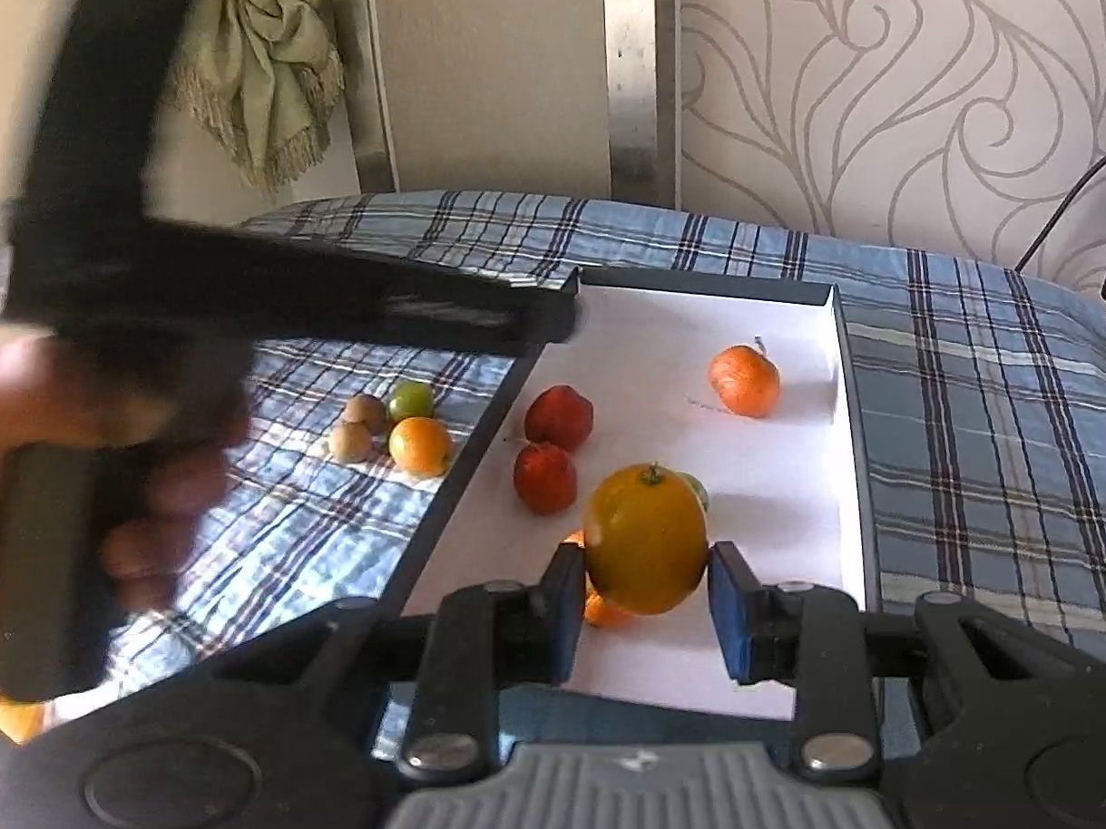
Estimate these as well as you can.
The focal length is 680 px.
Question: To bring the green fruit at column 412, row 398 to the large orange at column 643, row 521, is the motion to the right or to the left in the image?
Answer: right

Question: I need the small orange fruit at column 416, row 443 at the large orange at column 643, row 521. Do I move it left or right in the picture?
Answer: right

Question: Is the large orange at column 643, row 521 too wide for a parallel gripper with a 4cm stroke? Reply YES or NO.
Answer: NO

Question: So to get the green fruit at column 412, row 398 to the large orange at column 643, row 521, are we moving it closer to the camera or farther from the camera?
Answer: closer

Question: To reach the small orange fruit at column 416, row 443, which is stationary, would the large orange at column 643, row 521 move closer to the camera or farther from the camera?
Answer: farther

